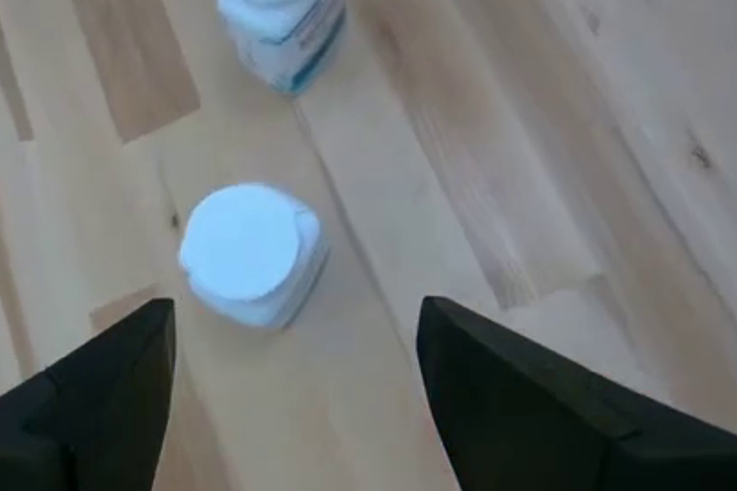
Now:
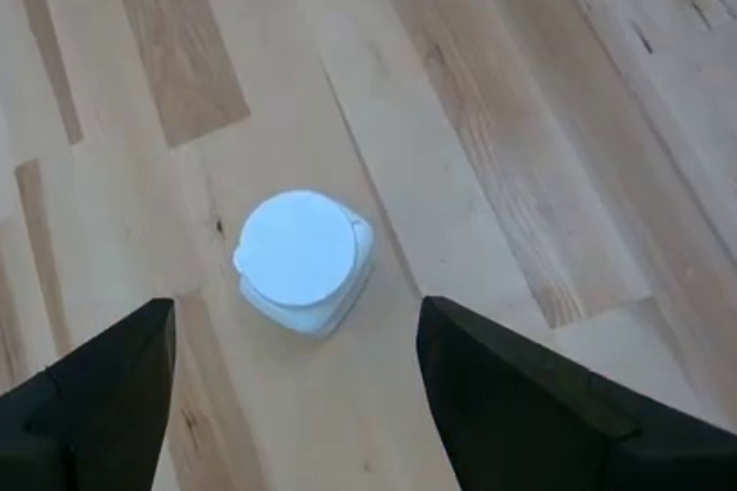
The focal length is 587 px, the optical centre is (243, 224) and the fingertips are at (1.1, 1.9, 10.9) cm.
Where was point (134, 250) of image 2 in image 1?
[90, 248]
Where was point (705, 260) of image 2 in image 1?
[652, 237]
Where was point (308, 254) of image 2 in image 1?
[252, 247]
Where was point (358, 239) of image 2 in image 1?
[302, 229]
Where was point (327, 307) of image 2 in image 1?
[278, 300]
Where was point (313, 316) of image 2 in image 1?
[264, 309]
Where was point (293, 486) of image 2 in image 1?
[256, 479]
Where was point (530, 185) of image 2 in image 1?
[479, 165]
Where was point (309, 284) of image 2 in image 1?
[256, 278]
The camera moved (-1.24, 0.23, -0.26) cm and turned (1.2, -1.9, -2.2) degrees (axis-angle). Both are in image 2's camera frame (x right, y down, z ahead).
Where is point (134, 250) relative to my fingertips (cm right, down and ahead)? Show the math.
Same point in image 1: (90, 248)
Lens distortion: small
With the camera's turn undone = (90, 248) rotated by (-1.2, 1.9, 2.2) degrees = (109, 255)
Disparity in x = 109 - 134 = -25 px
Pixels from centre = 109 - 243 = -134 px
Depth = (focal length * move right - pixels from centre * move ahead) / disparity = (587 * (-1.24) - (-134) * (-0.26)) / (-25) = (-727.88 - 34.84) / (-25) = -762.72 / (-25) = 30.5 cm
Right of the camera = (x - centre x) * depth / focal length = (134 - 243) * 30.5 / 587 = -5.7 cm
Down from the camera = (y - centre y) * depth / focal length = (250 - 224) * 30.5 / 587 = 1.4 cm
Offset = (right, down, depth) - fingertips = (-5.7, 1.4, 30.5) - (1.1, 1.9, 10.9) = (-6.8, -0.5, 19.6) cm
Between the fingers? no
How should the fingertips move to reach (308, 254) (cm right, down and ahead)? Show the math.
Same point in image 1: (252, 247)
Lens distortion: small
With the camera's turn undone = (252, 247) rotated by (-1.2, 1.9, 2.2) degrees = (270, 260)
Disparity in x = 270 - 308 = -38 px
Pixels from centre = 270 - 243 = 27 px
Depth = (focal length * move right - pixels from centre * move ahead) / disparity = (587 * (-1.24) - 27 * (-0.26)) / (-38) = (-727.88 - (-7.02)) / (-38) = -720.86 / (-38) = 19.0 cm
Right of the camera = (x - centre x) * depth / focal length = (308 - 243) * 19.0 / 587 = 2.1 cm
Down from the camera = (y - centre y) * depth / focal length = (254 - 224) * 19.0 / 587 = 1.0 cm
Offset = (right, down, depth) - fingertips = (2.1, 1.0, 19.0) - (1.1, 1.9, 10.9) = (1.0, -0.9, 8.1) cm
Between the fingers? no
